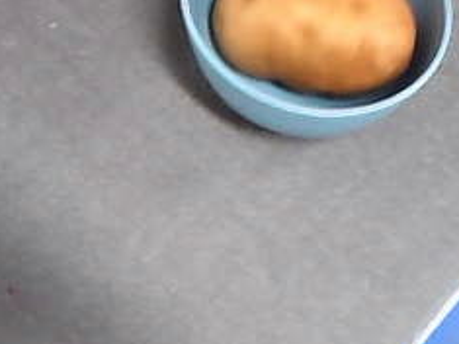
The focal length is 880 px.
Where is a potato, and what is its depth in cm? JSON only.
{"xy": [307, 20], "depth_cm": 39.3}
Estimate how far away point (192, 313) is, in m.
0.387
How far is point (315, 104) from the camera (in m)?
0.422
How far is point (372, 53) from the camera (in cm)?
40.0
